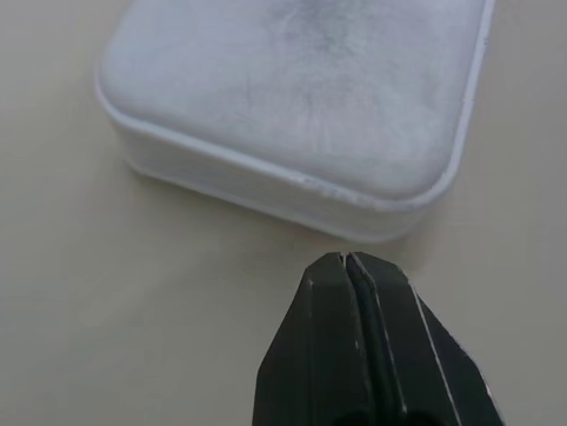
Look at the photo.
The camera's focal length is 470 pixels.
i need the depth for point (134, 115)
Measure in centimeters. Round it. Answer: 11
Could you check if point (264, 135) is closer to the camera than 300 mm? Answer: Yes
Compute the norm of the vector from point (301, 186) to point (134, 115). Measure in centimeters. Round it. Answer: 4
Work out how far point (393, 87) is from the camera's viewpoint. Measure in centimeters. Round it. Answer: 11
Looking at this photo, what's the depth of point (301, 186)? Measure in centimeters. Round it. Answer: 11
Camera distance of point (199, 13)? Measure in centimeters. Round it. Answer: 12
